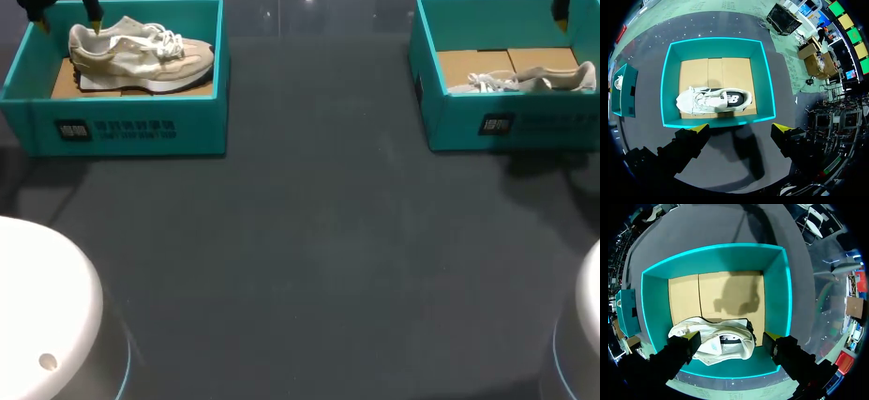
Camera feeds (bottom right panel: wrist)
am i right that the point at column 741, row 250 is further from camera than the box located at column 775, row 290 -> no
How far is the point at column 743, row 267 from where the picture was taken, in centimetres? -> Depth: 23.4 cm.
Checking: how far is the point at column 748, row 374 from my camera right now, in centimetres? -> That's 16.7 cm.
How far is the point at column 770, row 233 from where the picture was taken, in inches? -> It's about 10.0 in away.
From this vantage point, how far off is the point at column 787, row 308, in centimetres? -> Approximately 14.7 cm.
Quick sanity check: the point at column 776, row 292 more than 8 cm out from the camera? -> yes
